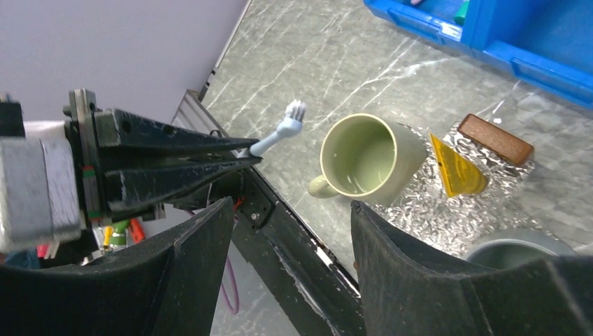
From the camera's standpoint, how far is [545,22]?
30.7cm

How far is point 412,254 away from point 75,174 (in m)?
0.177

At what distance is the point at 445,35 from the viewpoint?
316 millimetres

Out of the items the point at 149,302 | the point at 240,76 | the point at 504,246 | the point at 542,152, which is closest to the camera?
the point at 149,302

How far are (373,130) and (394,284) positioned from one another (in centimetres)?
30.7

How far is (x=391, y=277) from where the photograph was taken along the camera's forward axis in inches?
3.10

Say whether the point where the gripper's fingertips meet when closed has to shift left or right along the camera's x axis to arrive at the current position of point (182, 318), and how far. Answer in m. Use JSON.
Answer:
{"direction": "left", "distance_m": 0.029}

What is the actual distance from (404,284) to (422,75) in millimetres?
367

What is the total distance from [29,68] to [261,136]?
41.3cm

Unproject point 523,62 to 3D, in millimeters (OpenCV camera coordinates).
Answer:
(201, -94, 272)

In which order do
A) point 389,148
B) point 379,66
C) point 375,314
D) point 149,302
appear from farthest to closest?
1. point 379,66
2. point 389,148
3. point 375,314
4. point 149,302

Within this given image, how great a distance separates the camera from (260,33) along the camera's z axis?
0.585m

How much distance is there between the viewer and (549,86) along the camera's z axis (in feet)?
0.916

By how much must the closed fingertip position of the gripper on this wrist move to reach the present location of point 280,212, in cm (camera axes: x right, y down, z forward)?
(-3.0, 5.6, 34.6)

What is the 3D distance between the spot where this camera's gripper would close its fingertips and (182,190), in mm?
97

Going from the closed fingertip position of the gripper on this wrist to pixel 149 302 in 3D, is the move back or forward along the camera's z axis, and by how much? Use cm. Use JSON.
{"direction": "back", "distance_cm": 8.1}

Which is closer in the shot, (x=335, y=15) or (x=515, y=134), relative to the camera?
(x=515, y=134)

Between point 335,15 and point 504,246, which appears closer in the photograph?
point 504,246

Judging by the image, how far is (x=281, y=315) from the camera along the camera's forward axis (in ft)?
1.521

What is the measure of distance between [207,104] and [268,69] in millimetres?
188

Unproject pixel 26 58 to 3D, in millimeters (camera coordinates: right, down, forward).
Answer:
(-464, -182, 506)

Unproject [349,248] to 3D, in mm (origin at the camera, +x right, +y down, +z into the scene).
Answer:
(65, 111, 413)

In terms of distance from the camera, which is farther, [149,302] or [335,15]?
[335,15]

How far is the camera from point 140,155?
0.626 ft

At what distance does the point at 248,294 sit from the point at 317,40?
0.437 m

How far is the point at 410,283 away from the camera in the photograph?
0.215 feet

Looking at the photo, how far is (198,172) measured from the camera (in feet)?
0.713
